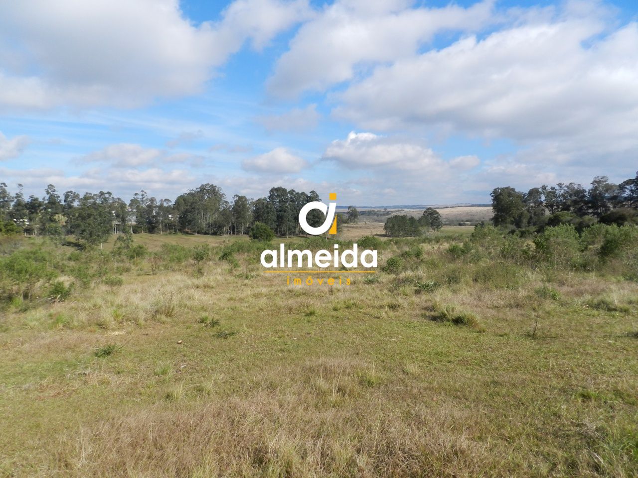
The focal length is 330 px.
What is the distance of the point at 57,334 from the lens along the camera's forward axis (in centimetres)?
718

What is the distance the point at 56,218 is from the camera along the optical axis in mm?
49781

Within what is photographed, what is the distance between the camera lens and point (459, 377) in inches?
184

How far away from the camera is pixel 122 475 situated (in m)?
2.50

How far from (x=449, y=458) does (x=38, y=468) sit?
132 inches

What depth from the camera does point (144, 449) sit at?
2820 mm

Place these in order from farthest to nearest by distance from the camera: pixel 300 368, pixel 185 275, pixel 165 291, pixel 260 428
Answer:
1. pixel 185 275
2. pixel 165 291
3. pixel 300 368
4. pixel 260 428

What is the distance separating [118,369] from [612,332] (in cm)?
890

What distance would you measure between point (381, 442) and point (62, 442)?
287cm

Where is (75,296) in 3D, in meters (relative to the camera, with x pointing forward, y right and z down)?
(10.80, -7.93, 1.86)

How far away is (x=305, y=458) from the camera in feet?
8.87

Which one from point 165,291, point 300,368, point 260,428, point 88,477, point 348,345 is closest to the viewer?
point 88,477

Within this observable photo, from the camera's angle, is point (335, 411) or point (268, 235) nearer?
point (335, 411)

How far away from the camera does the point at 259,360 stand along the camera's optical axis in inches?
227

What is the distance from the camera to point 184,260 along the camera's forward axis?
1989cm

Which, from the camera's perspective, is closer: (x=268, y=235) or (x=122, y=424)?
(x=122, y=424)

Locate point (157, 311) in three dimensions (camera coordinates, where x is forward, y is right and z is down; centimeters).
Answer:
(896, -436, 196)

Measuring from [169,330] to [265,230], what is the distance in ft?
98.4

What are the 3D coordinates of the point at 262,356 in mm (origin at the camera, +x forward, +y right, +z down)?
(5953, -1016, 2118)

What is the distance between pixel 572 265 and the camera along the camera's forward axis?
43.3 feet

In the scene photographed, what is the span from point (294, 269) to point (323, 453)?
614 inches

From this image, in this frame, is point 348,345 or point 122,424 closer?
point 122,424

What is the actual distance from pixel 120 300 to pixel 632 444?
10981 millimetres
